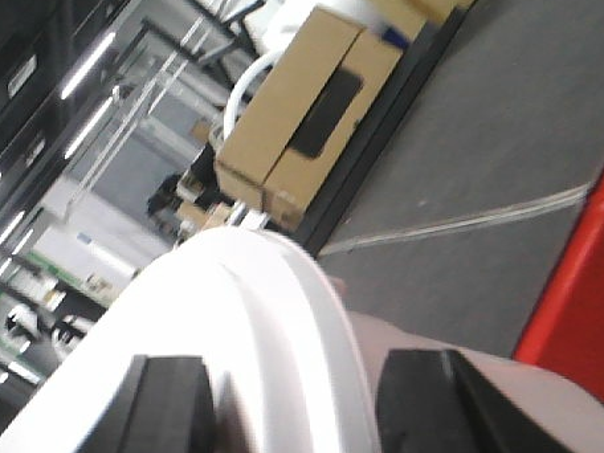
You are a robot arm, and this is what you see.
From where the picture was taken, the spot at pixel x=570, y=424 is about 0.20m away.
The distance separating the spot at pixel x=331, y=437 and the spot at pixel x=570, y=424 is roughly 0.13m.
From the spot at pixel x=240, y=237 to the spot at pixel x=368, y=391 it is 0.06m.
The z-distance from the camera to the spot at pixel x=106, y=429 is 0.09m.
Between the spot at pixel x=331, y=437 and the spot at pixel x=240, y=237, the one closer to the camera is the spot at pixel x=331, y=437.
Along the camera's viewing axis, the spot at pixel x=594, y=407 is 0.22m out.
